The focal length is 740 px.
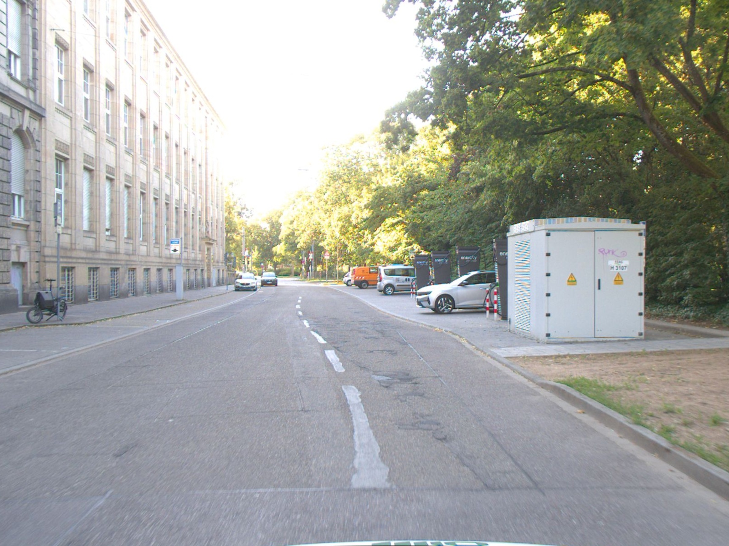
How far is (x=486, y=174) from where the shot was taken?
1146 inches

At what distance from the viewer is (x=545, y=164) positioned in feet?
82.4

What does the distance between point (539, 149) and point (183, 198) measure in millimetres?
34772

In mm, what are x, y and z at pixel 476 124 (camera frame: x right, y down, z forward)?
(3582, -4511, 23296)

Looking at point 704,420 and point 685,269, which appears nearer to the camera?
point 704,420

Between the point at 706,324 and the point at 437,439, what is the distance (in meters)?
12.9

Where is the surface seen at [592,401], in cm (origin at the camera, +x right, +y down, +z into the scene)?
(248, 134, 792)

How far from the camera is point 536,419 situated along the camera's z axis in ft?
24.6

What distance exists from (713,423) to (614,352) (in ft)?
20.0

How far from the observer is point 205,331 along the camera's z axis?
19.4 metres

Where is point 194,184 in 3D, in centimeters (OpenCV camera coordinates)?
(-1368, -686, 5985)

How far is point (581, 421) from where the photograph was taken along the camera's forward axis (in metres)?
7.44

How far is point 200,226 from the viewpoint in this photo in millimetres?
62979

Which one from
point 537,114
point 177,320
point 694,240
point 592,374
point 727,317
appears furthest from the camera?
point 177,320

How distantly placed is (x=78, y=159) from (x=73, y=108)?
197cm

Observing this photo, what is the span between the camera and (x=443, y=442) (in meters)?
6.60

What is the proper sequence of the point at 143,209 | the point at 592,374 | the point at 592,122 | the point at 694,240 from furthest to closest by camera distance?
the point at 143,209, the point at 694,240, the point at 592,122, the point at 592,374

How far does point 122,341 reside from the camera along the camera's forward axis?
17313 millimetres

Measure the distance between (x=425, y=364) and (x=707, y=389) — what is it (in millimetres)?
4569

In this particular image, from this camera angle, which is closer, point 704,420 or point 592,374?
point 704,420

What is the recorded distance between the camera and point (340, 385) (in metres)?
9.76

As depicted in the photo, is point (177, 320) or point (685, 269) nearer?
point (685, 269)

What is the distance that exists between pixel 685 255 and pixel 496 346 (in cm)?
758
